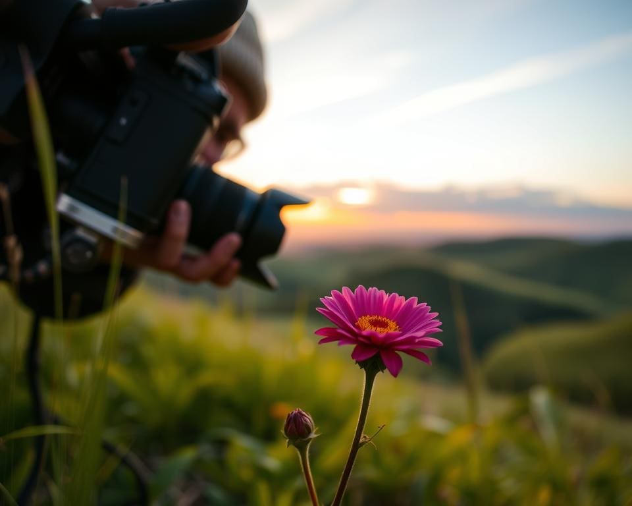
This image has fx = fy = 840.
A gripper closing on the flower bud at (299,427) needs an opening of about 0.7 in.
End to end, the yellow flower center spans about 1.0 in.
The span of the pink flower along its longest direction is 2.8 in.
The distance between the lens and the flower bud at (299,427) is 18.9 in.
